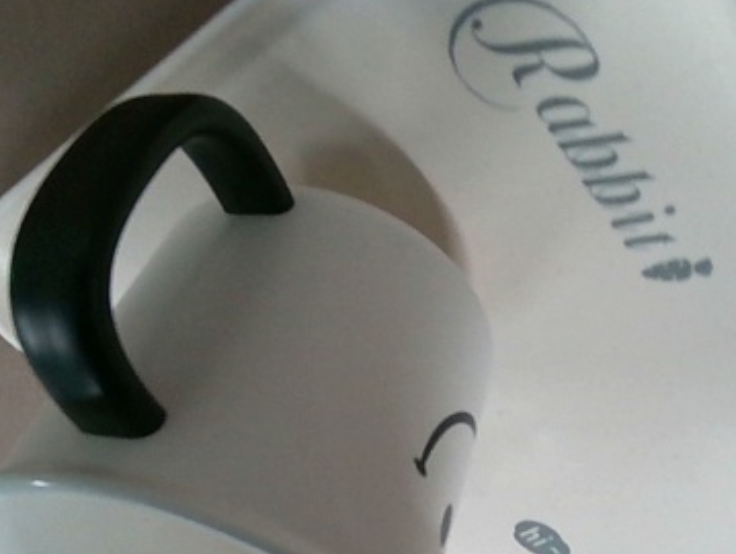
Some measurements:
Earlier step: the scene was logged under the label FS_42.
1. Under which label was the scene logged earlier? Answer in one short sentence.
The scene was logged under the label FS_42.
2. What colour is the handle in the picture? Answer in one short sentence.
The handle is black.
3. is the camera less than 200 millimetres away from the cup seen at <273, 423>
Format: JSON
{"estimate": true}
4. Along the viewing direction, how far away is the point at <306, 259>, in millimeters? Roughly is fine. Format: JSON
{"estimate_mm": 160}
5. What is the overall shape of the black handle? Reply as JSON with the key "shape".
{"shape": "curved"}
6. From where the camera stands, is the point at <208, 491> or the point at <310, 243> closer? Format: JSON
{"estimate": "point at <208, 491>"}
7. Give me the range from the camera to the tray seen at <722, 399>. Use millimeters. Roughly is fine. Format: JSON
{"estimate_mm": 219}
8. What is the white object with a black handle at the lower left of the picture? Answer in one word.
Mug
